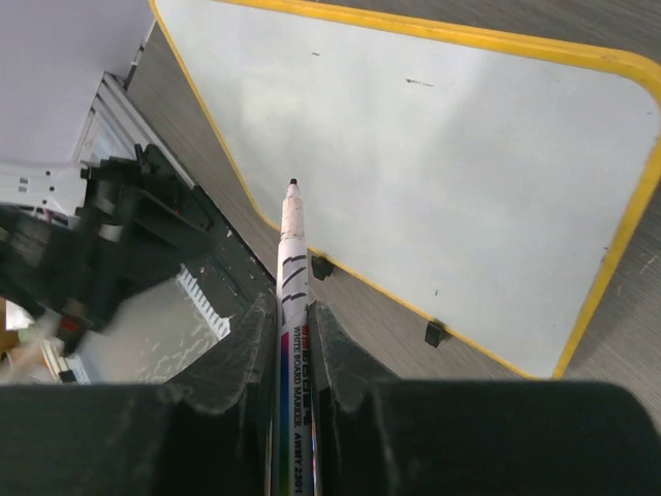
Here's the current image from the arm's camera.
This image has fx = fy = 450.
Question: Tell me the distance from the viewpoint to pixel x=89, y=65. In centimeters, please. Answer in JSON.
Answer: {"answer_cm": 76.0}

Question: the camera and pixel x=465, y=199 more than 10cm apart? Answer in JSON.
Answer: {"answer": true}

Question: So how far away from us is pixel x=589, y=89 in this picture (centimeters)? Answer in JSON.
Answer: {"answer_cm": 16.6}

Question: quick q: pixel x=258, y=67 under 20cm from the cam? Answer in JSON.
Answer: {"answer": false}

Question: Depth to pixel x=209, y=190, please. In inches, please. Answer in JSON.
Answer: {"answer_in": 24.6}

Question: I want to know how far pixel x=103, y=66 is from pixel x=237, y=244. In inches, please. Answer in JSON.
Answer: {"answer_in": 18.4}

